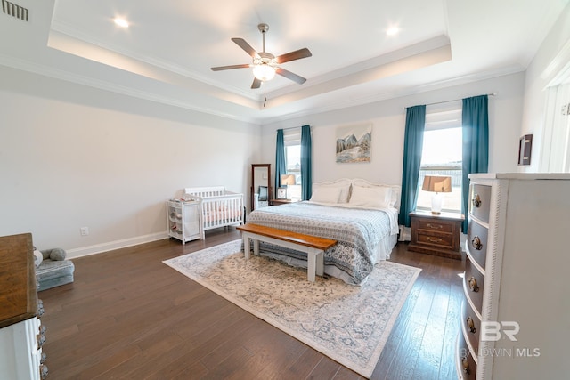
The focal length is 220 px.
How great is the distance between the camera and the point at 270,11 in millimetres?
2408

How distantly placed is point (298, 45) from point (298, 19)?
55 cm

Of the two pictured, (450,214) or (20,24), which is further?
(450,214)

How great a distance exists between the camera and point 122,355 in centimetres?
163

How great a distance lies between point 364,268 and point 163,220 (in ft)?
12.5

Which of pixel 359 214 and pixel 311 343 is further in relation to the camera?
pixel 359 214

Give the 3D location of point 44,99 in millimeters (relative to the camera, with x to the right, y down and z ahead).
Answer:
(-3365, -1269, 3133)

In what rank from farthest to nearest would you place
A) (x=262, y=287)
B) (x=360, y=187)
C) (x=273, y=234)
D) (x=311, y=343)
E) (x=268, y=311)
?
(x=360, y=187) → (x=273, y=234) → (x=262, y=287) → (x=268, y=311) → (x=311, y=343)

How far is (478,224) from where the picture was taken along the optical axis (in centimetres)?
121

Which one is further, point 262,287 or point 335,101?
point 335,101

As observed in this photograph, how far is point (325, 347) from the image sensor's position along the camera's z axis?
1.69m

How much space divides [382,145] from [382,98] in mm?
876

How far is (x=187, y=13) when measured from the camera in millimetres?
2436

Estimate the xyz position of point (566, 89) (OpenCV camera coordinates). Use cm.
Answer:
(257, -92, 204)

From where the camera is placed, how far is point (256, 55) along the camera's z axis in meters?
2.55

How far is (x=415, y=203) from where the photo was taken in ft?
12.9

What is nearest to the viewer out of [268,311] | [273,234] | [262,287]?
[268,311]

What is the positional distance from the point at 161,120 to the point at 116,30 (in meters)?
1.76

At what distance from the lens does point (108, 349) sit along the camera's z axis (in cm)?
168

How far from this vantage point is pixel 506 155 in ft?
10.6

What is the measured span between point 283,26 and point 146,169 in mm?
3360

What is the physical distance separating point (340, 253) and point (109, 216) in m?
3.78

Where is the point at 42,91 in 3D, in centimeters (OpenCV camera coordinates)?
(-337, -137, 311)
